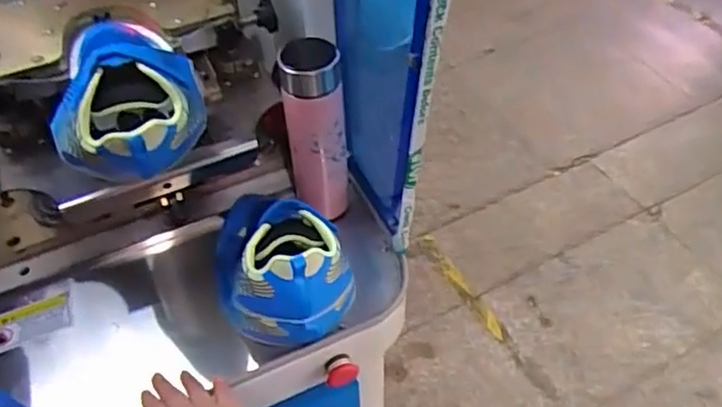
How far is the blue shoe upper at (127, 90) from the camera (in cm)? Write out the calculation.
Edge pixels: (119, 20), (119, 182)
Actual size ≈ 16.5 cm
Size in pixels = 182 − 20 = 162 px
Focal length ≈ 630 px
Depth = focal length × actual size / size in pixels = 630 × 16.5 / 162 = 64.2 cm
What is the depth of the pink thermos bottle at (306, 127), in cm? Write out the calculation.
Edge pixels: (310, 36), (323, 215)
Actual size ≈ 20.5 cm
Size in pixels = √((323 − 310)² + (215 − 36)²) = 179 px
Depth = focal length × actual size / size in pixels = 630 × 20.5 / 179 = 72.2 cm
